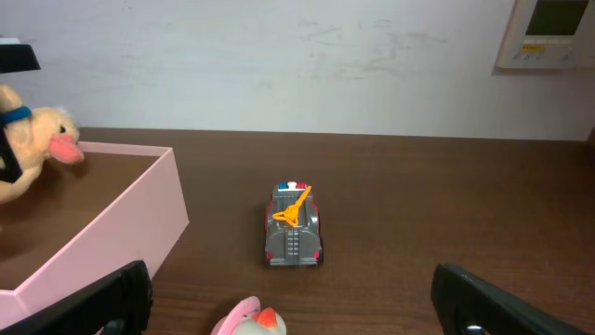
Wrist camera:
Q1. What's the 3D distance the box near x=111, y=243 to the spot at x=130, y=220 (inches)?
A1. 1.0 inches

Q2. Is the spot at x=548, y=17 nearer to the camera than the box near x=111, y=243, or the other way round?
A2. the box near x=111, y=243

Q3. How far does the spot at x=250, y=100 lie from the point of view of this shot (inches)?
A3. 23.5 inches

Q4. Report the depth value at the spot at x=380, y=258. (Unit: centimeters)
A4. 32.5 centimeters

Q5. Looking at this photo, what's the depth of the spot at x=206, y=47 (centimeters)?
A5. 55.2 centimeters

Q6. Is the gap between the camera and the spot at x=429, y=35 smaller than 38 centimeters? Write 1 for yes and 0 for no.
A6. 0

